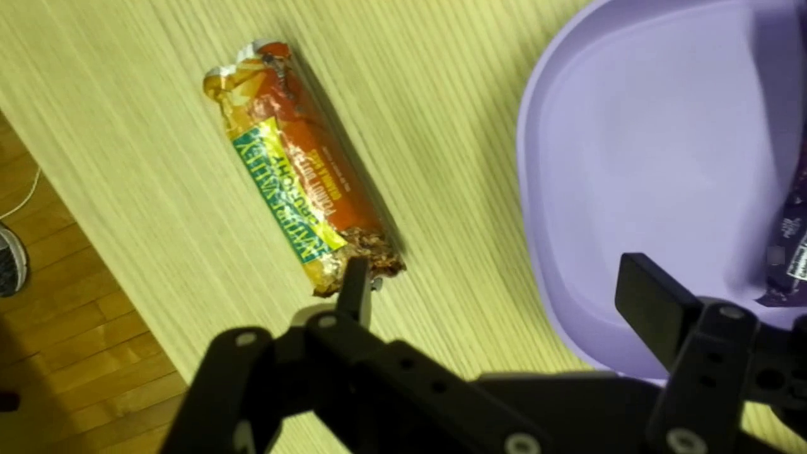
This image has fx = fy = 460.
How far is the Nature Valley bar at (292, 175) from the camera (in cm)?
21.0
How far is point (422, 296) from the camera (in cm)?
24.7
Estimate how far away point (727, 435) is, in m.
0.070
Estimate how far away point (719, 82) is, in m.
0.212
